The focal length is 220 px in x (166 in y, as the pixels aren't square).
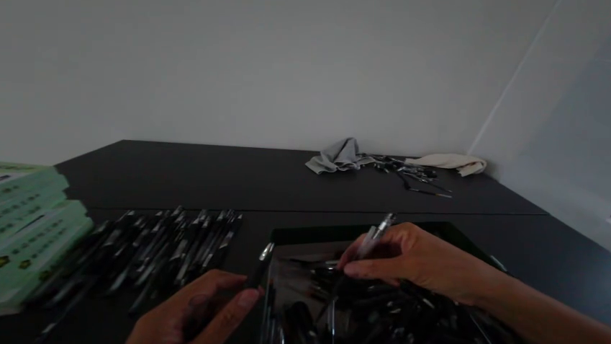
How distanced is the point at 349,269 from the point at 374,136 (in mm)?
849

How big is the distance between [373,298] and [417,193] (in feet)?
1.264

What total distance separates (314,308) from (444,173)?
0.652 m

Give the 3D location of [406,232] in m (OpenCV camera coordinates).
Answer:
(0.093, 0.073, 0.193)

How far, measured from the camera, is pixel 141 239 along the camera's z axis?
0.404m

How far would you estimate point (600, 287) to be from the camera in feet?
1.215

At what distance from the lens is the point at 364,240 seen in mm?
199

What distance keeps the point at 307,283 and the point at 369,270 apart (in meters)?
0.179

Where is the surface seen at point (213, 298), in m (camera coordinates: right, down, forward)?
(-0.064, 0.122, 0.182)

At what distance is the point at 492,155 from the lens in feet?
2.244

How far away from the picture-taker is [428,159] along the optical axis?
2.542ft

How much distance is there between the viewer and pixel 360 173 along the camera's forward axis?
2.256 feet

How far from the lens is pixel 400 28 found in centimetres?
103.2

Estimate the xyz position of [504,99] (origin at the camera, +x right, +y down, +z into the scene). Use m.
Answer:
(0.697, -0.334, 0.655)

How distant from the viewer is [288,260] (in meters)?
0.363

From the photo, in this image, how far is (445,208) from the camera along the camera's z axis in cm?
51.2
